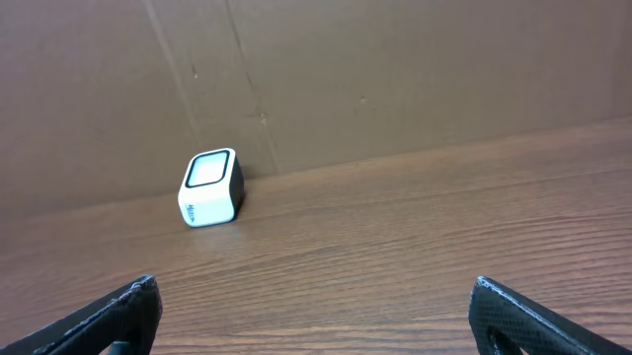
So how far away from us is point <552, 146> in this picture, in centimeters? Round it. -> 52cm
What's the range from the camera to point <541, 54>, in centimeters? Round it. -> 52cm
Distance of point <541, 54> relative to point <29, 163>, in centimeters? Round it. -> 107cm
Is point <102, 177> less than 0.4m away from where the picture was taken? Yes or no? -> No
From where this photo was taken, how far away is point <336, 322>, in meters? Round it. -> 0.31m
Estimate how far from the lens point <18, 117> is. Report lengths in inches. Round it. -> 27in
